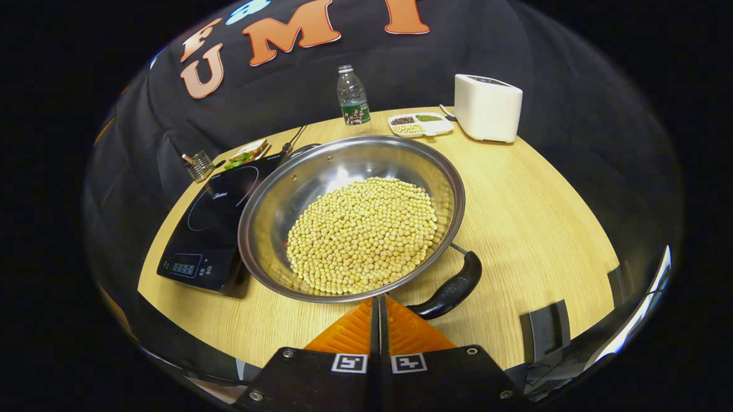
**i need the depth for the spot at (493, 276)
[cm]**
Estimated at 17.1 cm.

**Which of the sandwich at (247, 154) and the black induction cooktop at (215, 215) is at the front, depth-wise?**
Going with the black induction cooktop.

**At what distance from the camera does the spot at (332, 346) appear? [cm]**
Estimated at 7.6 cm.

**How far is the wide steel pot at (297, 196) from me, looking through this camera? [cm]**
Its depth is about 29.3 cm.

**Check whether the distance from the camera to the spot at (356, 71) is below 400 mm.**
Nope.

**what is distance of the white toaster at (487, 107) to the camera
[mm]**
Around 301 mm.

